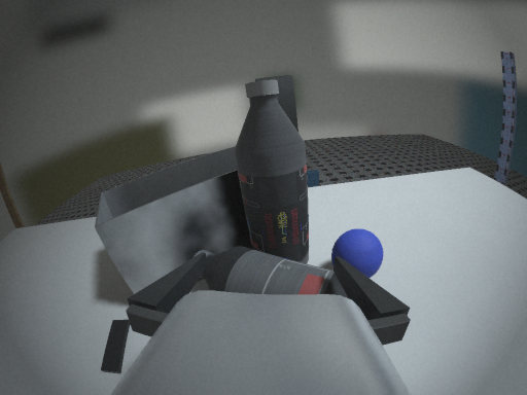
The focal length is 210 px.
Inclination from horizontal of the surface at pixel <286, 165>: 90 degrees
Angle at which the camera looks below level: 25 degrees
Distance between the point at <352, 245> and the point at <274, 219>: 79 millimetres
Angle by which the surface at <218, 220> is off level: 90 degrees
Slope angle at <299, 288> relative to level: 18 degrees
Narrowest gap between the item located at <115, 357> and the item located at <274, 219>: 169 millimetres
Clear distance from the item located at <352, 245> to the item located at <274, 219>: 30 millimetres
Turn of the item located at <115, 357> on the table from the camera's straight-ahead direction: 10 degrees
